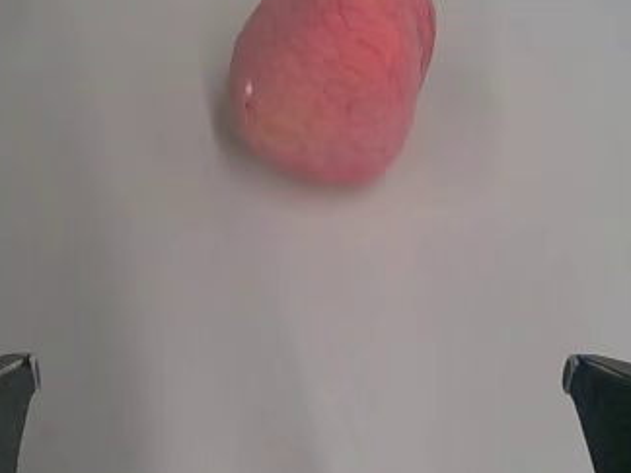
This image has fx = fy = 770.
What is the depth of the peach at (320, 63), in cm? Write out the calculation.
Actual size ≈ 5.3 cm
Edge pixels: (238, 38), (418, 93)
Apparent size = √((418 - 238)² + (93 - 38)²) = 188 px
Depth = focal length × actual size / apparent size = 770 × 5.3 / 188 = 21.7 cm
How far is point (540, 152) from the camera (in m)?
0.243
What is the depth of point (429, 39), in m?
0.208
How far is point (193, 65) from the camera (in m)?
0.255
